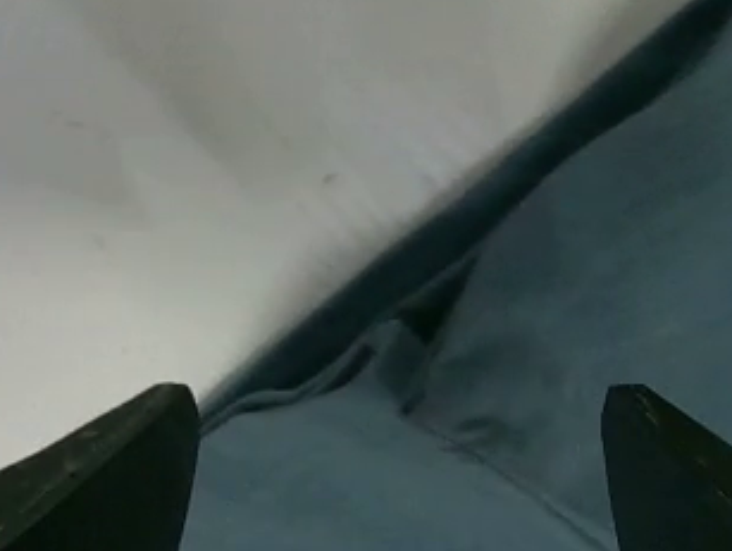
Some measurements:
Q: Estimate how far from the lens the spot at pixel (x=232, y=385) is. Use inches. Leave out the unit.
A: 7.9
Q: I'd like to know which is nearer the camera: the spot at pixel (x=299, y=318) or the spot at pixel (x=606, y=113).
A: spot at pixel (x=606, y=113)
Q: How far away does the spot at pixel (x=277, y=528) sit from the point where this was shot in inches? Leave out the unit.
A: 8.5
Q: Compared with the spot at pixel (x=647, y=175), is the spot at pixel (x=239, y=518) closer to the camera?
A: No
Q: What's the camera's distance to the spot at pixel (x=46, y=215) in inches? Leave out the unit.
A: 7.3
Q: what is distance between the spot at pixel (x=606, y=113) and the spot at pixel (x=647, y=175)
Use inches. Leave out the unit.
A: 0.5
